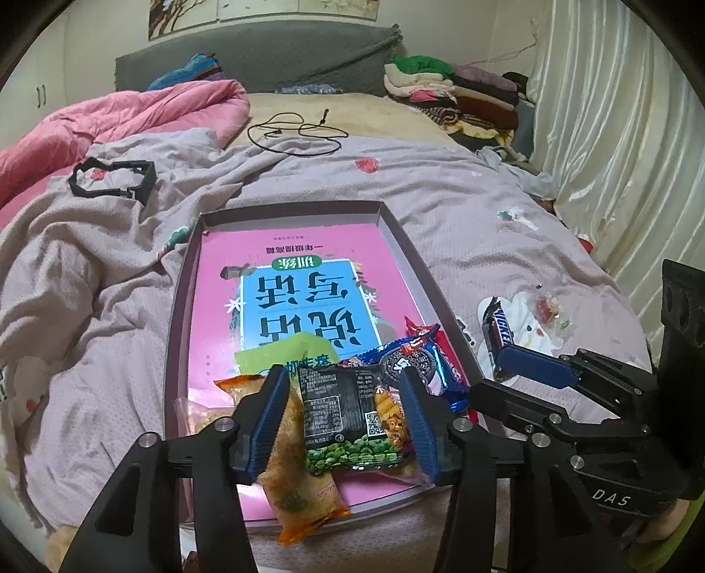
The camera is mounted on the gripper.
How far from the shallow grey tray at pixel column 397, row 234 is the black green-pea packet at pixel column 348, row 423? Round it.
22 cm.
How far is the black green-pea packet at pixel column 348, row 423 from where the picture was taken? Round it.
13 cm.
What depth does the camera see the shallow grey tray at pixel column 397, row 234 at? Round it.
29 cm.
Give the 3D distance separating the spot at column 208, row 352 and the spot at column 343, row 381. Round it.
12 cm.
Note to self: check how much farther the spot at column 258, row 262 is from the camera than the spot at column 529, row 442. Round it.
21 cm.
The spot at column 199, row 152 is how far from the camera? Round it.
40 cm.
